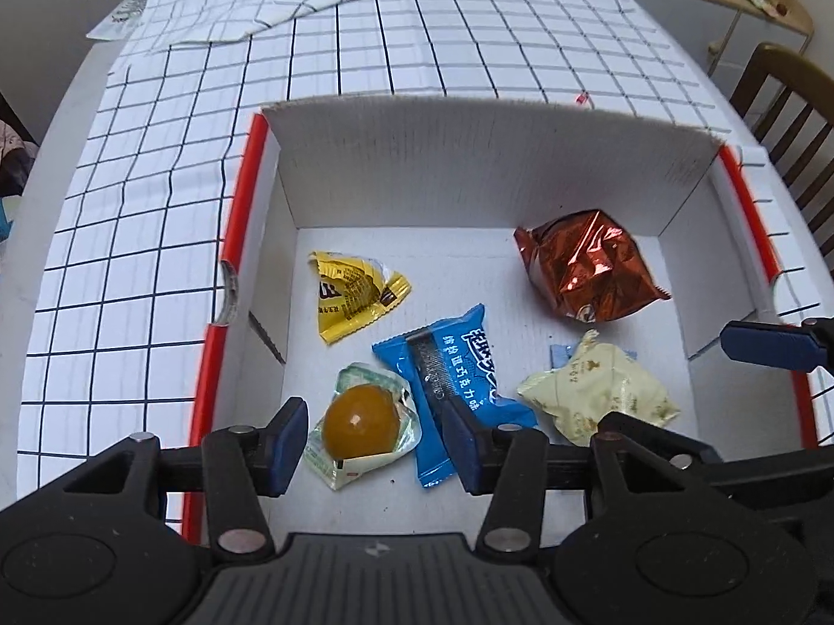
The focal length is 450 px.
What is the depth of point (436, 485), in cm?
23.8
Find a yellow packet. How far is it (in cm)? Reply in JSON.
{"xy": [358, 291], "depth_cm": 26.1}
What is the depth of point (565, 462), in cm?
9.0
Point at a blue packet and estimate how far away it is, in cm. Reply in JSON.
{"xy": [446, 356], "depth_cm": 23.8}
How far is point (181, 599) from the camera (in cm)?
4.5
